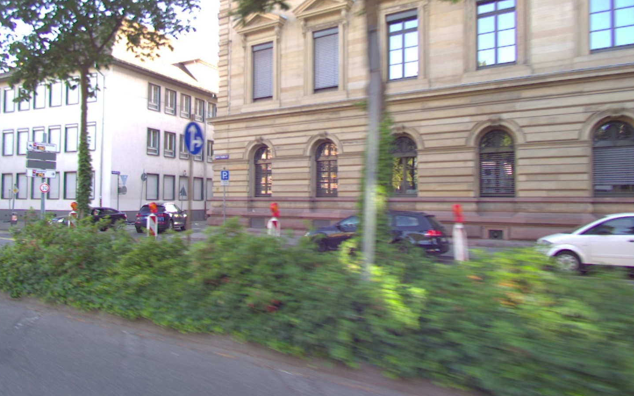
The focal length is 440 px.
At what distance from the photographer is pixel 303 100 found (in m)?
19.7

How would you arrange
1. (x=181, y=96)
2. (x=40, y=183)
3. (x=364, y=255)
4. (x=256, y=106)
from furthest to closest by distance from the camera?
(x=181, y=96) → (x=40, y=183) → (x=256, y=106) → (x=364, y=255)

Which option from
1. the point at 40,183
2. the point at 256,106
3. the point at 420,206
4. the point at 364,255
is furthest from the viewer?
the point at 40,183

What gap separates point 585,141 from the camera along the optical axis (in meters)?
14.8

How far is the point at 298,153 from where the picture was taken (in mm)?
19734

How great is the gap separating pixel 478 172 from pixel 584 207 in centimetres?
342

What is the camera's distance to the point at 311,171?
19739 millimetres

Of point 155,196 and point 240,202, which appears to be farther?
point 155,196

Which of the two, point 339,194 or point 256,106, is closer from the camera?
point 339,194

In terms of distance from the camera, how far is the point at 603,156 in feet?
49.2

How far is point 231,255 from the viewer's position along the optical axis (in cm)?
1420

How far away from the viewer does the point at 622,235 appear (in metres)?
10.7

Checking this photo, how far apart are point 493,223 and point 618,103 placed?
5160mm

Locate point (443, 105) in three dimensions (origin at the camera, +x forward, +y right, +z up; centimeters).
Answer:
(1686, 473, 342)

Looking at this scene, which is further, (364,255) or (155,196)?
(155,196)

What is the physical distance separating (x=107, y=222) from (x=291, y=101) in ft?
45.0

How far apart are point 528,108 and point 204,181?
29.4 meters

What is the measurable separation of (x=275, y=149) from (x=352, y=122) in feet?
13.0

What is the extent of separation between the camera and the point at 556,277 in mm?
10758

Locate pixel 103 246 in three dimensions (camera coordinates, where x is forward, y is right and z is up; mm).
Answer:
(7303, -3688, -820)

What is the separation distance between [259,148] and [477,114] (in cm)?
996

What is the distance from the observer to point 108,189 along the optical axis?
2971 cm

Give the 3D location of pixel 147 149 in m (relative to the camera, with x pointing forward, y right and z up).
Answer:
(33.00, -13.20, 3.68)
